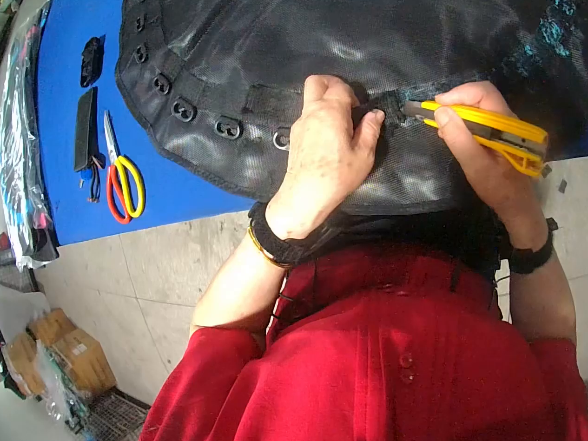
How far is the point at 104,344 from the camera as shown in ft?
6.495

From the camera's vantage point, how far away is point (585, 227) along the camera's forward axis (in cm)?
69.0

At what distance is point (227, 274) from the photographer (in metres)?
0.301

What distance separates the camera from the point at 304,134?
0.810 feet

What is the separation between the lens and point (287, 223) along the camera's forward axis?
0.256 metres

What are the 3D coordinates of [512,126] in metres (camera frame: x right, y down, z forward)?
(0.162, -0.070, 0.159)

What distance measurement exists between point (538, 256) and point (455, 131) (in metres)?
0.167

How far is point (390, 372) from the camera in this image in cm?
17.2

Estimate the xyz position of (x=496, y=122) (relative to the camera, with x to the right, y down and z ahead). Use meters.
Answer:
(0.157, -0.076, 0.172)

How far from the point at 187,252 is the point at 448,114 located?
136.9cm

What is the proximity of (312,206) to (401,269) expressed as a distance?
181mm

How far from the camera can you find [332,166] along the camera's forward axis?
23.7cm

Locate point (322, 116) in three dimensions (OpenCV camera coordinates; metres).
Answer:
(0.023, -0.090, 0.234)

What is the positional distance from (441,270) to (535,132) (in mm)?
236

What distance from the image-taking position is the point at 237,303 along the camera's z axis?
30.0 cm

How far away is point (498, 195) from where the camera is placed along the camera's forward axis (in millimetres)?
204
